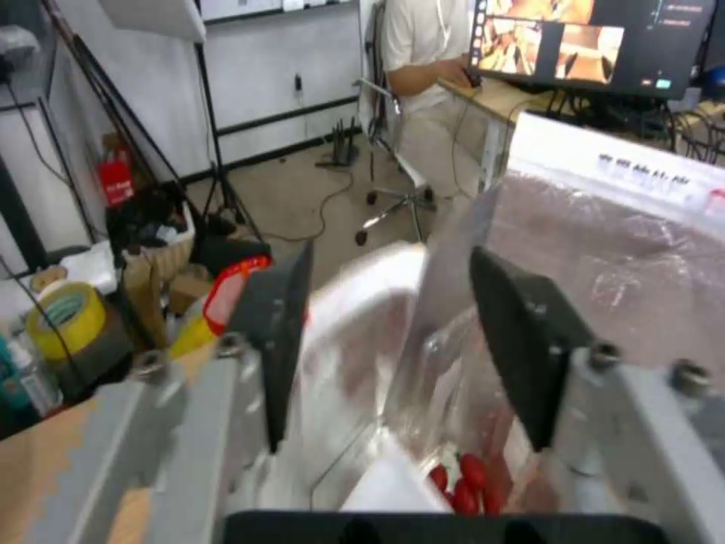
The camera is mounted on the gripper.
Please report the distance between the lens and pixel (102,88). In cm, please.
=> 208.1 centimeters or so.
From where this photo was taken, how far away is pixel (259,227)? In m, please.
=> About 2.376 meters from the camera.
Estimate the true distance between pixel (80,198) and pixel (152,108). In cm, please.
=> Roughly 108.2 centimeters in a straight line.
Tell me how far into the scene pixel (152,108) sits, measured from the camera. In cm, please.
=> Around 236.8 centimeters.
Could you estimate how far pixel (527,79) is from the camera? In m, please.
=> Roughly 1.174 meters.
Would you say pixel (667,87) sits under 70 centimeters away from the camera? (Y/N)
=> N
